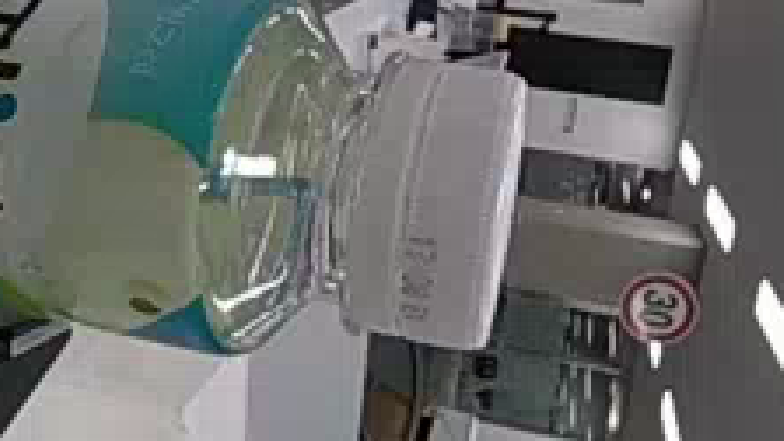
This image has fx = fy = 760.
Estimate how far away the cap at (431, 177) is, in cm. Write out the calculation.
Real span ≈ 3.9 cm
Edge pixels: (411, 337), (446, 59)
Apparent span = √((446 - 411)² + (337 - 59)²) = 280 px
Depth = focal length × real span / apparent span = 760 × 3.9 / 280 = 10.6 cm
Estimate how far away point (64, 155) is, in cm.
9.4
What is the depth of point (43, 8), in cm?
10.2
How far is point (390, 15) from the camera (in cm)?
128.4
